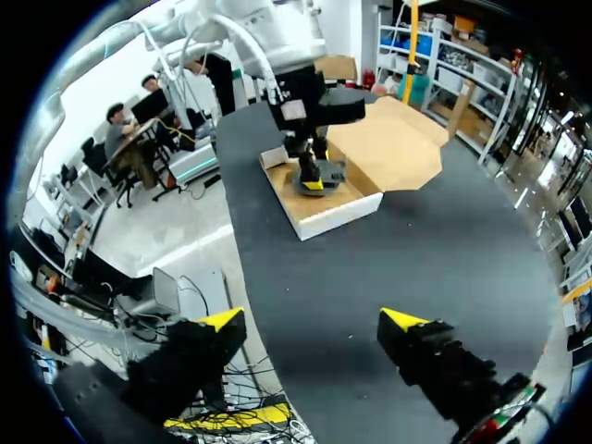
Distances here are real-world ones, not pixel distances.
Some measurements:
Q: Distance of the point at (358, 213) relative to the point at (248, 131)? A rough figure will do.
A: Estimated: 439 mm.
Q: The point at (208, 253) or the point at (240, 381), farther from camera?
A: The farther one is the point at (208, 253).
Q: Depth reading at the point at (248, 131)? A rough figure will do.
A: 507 mm, roughly.
